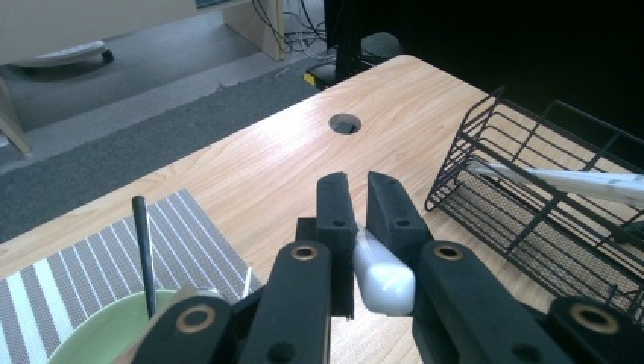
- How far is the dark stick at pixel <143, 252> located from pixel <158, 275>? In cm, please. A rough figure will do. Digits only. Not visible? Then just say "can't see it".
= 9
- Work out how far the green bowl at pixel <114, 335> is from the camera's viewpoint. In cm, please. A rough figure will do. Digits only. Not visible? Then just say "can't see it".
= 25
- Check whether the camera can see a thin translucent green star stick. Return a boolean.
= False
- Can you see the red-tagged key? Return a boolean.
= False
